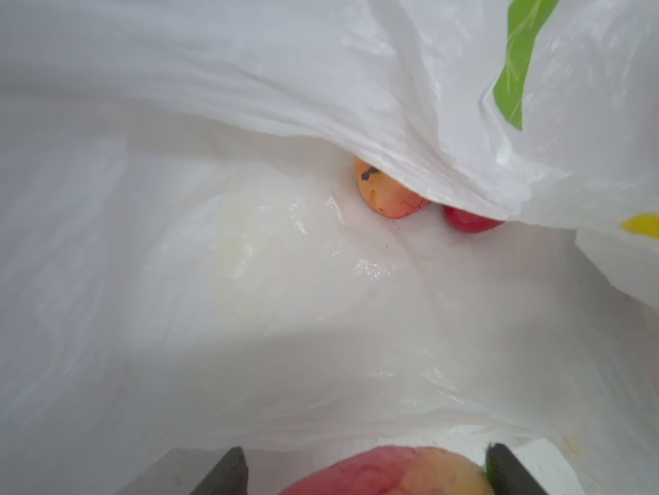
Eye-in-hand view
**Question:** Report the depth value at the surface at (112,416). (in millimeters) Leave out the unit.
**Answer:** 136

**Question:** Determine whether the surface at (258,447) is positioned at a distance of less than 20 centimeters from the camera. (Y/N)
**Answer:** Y

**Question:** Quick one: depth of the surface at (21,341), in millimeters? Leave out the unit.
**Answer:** 141

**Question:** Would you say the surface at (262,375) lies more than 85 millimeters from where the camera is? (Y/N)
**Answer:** Y

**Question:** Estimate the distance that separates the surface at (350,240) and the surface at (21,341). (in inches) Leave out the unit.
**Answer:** 6.4

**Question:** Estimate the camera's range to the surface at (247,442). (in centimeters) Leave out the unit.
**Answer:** 14.1

